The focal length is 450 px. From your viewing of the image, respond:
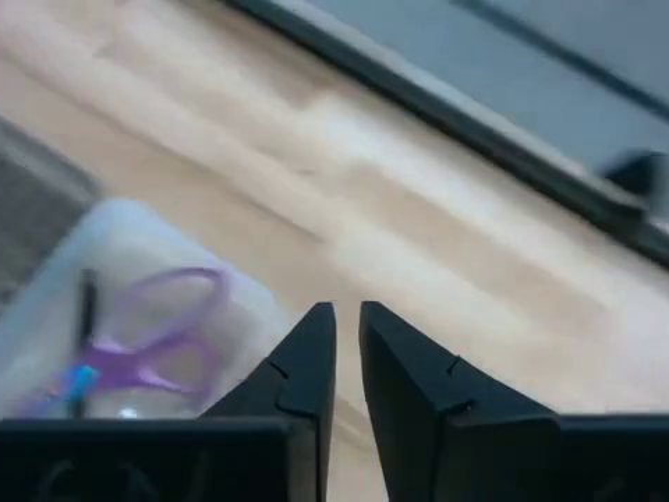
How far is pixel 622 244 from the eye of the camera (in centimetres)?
37.2

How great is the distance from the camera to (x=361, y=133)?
14.26 inches

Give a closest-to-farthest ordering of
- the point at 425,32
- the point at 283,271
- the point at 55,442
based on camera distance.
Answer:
the point at 55,442 → the point at 283,271 → the point at 425,32

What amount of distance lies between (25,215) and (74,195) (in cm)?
3.4

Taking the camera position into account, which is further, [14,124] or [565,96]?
[565,96]

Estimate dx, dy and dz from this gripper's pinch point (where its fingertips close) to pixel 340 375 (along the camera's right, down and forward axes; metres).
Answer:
(-0.002, 0.066, 0.197)

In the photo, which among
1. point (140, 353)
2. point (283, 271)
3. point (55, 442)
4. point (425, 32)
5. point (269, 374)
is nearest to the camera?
point (55, 442)

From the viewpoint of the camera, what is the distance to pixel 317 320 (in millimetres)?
93

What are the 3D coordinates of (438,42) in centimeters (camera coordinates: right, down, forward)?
(8.9, -18.1, 39.5)

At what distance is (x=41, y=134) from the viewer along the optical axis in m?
0.319

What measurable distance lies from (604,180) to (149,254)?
36.0 cm

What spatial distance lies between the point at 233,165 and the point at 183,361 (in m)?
0.146

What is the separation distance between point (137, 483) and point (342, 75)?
379 millimetres

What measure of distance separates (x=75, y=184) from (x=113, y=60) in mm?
108

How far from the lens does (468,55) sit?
397 millimetres

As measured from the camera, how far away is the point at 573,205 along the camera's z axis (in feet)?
1.220

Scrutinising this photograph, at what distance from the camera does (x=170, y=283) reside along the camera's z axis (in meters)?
0.304

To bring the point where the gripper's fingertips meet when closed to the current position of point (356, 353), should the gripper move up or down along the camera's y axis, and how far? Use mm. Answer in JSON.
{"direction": "down", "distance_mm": 52}

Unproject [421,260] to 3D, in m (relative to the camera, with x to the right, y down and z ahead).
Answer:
(0.064, 0.007, 0.340)

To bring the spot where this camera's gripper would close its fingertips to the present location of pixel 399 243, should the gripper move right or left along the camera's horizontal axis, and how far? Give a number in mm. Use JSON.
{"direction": "right", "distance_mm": 42}

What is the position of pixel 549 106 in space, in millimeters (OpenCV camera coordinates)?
(185, -124, 396)

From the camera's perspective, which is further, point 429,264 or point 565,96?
point 565,96

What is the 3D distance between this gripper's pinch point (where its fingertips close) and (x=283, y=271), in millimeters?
215

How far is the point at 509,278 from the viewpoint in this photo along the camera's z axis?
1.140 feet

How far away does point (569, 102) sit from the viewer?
398mm

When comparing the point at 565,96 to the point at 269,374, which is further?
the point at 565,96

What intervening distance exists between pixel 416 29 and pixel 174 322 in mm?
315
